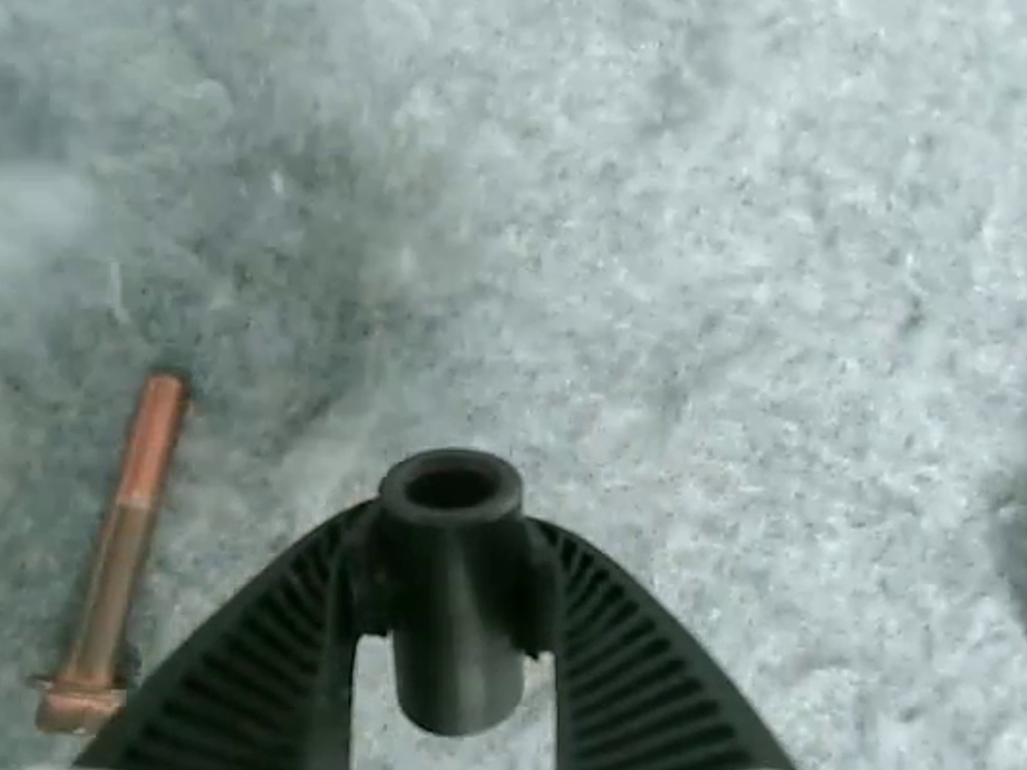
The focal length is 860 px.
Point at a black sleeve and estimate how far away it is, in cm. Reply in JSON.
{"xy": [451, 623], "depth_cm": 11.3}
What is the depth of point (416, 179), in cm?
20.7
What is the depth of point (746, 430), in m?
0.203
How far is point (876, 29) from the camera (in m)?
0.230
